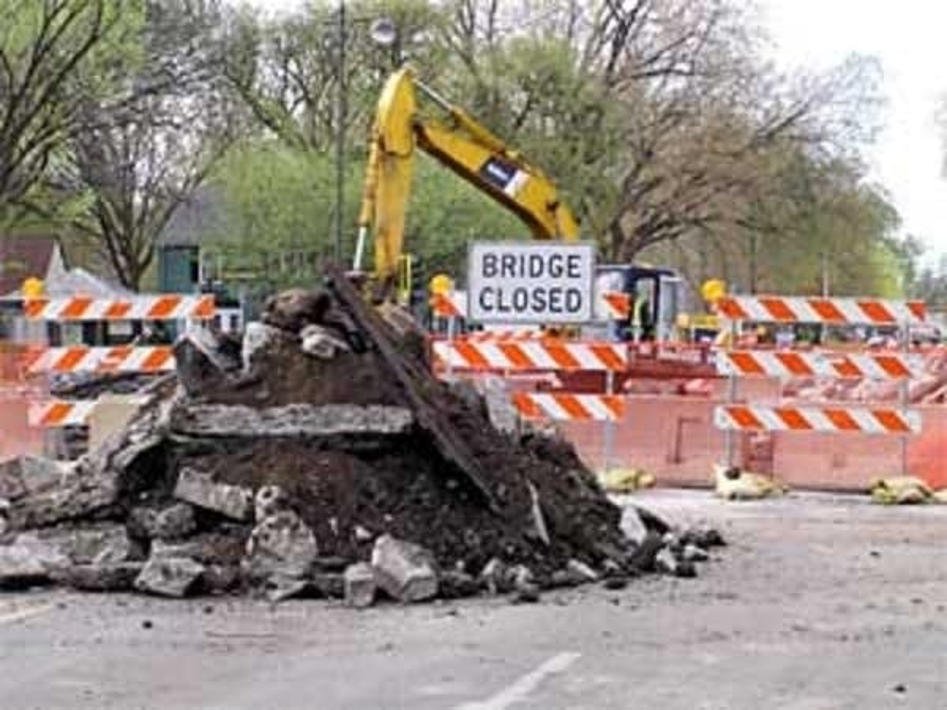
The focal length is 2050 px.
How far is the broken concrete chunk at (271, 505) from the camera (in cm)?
1265.6
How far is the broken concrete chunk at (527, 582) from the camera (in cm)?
1218.0
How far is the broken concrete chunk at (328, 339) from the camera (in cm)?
1392.2
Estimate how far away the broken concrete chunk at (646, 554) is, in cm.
1340.6
